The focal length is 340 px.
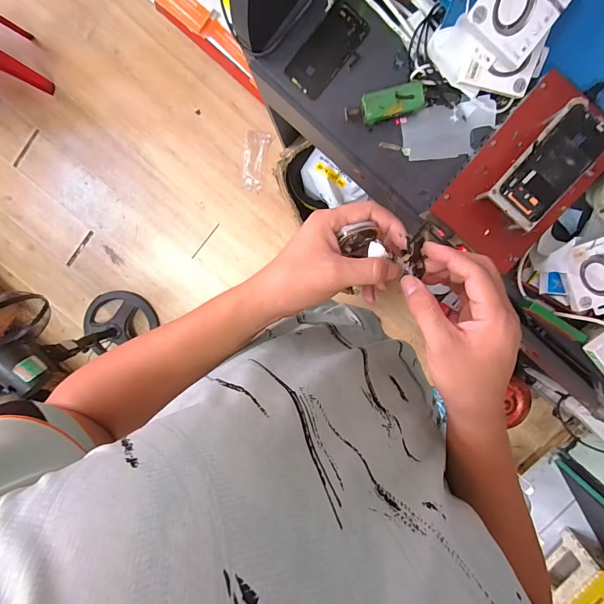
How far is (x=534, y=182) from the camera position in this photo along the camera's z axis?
1.477 ft

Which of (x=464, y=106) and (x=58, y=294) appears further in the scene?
(x=58, y=294)

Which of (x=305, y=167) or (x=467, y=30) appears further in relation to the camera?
(x=305, y=167)

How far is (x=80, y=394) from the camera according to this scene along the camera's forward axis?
0.317 metres

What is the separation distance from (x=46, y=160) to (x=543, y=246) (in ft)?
5.626

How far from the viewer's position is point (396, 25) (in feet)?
1.726

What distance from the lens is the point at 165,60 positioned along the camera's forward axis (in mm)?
1335

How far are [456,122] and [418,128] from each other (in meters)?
0.068

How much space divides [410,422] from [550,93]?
520mm

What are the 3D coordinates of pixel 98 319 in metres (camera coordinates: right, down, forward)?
(-0.864, 0.079, 1.478)

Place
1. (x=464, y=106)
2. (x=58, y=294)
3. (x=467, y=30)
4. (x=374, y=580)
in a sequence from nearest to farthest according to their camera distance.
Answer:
(x=374, y=580) → (x=467, y=30) → (x=464, y=106) → (x=58, y=294)

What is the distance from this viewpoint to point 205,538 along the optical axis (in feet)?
0.481

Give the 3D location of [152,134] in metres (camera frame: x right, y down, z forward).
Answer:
(-0.587, -0.659, 1.379)

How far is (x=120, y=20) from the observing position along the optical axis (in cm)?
132.7

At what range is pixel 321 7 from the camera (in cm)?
56.2

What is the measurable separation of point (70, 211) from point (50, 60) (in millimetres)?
564

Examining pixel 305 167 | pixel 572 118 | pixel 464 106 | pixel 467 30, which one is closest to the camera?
pixel 572 118

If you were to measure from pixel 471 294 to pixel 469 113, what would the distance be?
17.83 inches

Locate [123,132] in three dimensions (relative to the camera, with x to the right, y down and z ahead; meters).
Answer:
(-0.699, -0.664, 1.377)

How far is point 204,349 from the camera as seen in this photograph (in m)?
0.331

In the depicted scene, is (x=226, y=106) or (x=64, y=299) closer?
(x=226, y=106)

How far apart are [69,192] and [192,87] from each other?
2.129ft

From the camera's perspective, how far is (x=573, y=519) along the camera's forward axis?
1.425m
